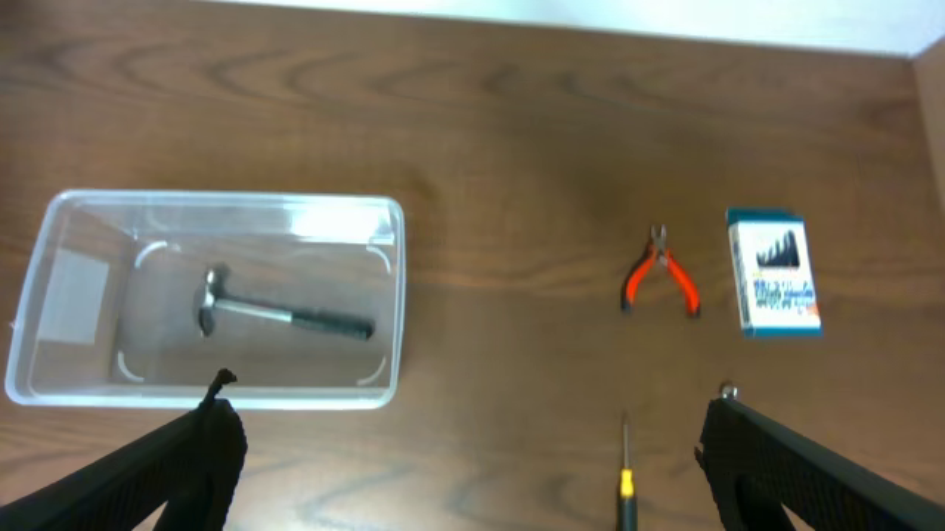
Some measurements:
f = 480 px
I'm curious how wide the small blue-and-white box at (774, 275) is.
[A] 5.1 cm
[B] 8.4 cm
B
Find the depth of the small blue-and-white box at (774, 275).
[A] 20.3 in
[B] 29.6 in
A
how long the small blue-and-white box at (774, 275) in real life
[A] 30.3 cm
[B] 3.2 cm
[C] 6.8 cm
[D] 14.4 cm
D
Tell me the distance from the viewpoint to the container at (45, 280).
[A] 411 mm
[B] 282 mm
A
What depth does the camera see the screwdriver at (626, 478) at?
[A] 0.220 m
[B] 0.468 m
B
